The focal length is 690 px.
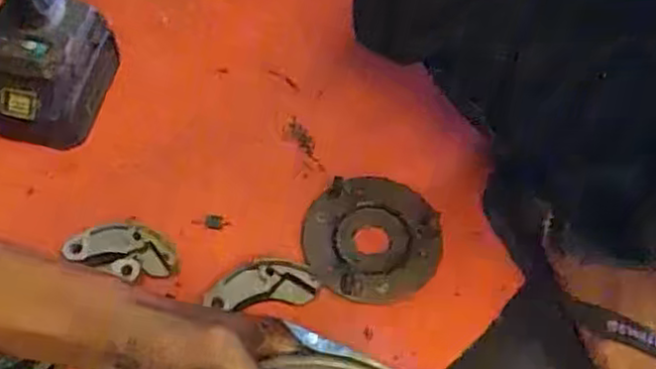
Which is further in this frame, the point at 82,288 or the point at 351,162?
the point at 351,162

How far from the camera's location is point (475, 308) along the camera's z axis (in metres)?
0.52

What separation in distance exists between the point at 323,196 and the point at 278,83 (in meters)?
0.12

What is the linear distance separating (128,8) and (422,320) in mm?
408

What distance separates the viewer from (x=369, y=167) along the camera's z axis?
0.58 metres

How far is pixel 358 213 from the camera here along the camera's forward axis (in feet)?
1.84

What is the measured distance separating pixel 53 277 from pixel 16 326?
0.03 m

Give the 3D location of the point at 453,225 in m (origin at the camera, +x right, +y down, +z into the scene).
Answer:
(0.100, 0.033, 0.555)

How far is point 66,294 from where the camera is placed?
346mm

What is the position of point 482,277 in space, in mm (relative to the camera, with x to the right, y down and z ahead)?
(119, 72, 536)

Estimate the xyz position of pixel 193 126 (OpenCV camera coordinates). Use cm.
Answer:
(-11.8, -5.1, 61.1)

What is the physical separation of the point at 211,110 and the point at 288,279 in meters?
0.19

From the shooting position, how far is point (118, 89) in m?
0.63

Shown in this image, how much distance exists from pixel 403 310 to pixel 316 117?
186 millimetres

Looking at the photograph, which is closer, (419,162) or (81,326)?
(81,326)

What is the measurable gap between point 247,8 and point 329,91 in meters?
0.14

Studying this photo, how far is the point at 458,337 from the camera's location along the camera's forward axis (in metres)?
0.51

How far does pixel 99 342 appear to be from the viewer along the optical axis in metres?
0.34

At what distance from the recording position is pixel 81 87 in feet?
1.90

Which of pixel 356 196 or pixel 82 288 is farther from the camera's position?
pixel 356 196

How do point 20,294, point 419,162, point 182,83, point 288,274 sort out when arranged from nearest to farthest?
point 20,294
point 288,274
point 419,162
point 182,83

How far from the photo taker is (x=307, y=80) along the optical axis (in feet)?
2.04

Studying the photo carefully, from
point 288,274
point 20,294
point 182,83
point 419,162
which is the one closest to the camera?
point 20,294
